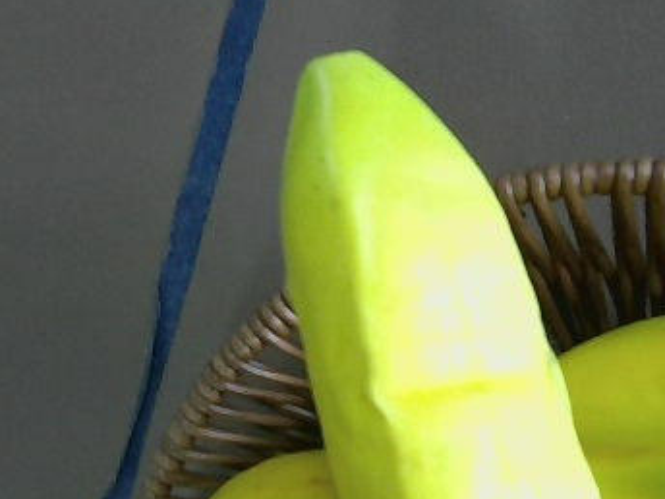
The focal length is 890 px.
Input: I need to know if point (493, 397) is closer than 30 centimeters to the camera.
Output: yes
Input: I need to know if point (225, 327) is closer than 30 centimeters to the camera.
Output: yes
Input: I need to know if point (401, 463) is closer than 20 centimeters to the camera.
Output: yes
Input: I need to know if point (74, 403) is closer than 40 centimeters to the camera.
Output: yes
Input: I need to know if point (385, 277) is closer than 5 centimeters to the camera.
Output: no
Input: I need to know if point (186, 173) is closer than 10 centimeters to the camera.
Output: no
